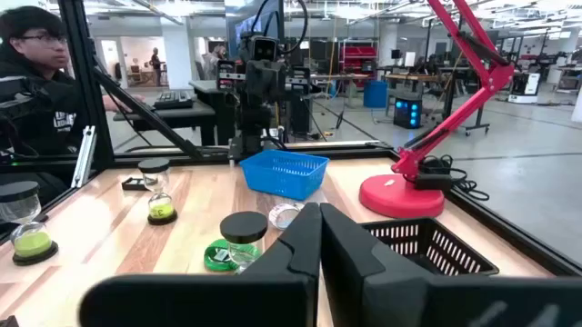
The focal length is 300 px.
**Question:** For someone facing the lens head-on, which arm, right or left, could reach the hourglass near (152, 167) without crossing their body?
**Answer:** right

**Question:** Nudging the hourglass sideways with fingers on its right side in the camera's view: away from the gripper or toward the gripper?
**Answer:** away from the gripper

